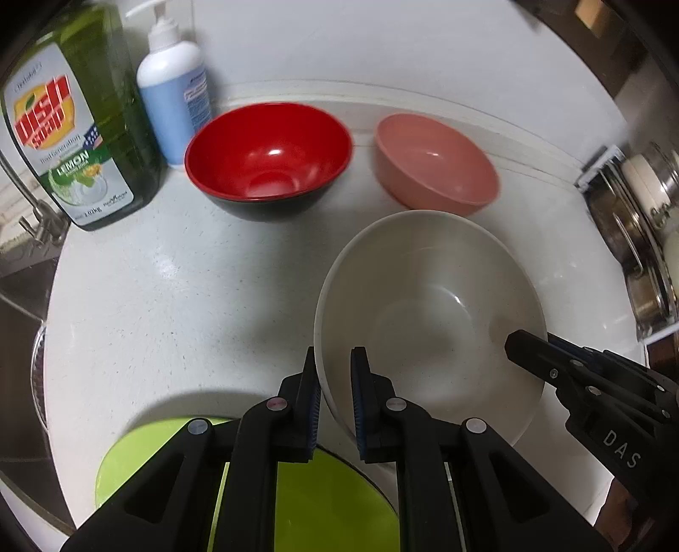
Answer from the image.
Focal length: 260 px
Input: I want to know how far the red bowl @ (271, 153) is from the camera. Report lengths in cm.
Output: 19.2 cm
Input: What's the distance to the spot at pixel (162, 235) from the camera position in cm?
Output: 17.5 cm
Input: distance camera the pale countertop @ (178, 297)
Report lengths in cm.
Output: 15.9 cm
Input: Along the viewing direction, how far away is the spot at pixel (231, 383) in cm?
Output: 14.4 cm
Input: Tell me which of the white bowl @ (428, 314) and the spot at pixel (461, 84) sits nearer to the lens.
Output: the white bowl @ (428, 314)
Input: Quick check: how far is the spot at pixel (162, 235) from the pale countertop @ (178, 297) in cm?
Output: 6.1 cm
